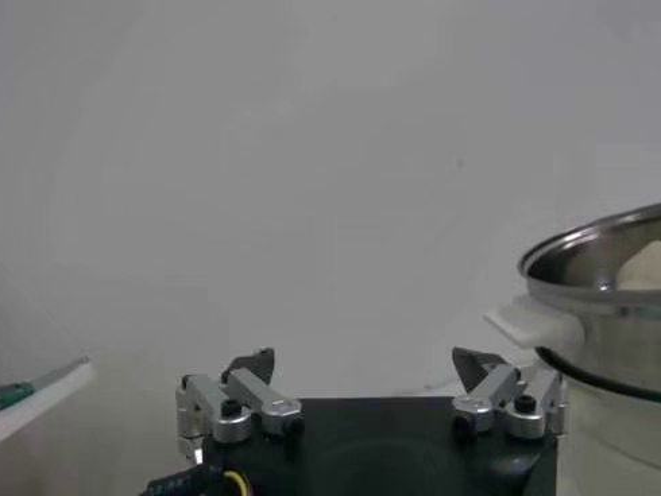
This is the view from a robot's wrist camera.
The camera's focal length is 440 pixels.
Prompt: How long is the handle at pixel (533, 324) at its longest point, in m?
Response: I'd put the handle at pixel (533, 324) at 0.076m.

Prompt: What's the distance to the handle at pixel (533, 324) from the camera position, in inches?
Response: About 13.0in.

